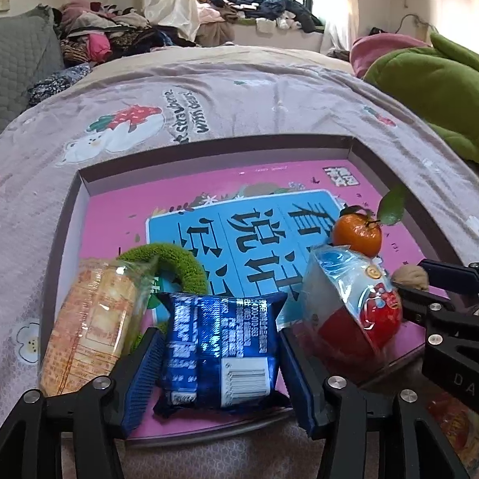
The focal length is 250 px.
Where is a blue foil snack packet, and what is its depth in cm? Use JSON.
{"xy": [220, 363], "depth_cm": 9.8}
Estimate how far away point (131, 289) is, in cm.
11.5
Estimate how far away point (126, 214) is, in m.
0.20
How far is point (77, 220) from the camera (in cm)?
18.6
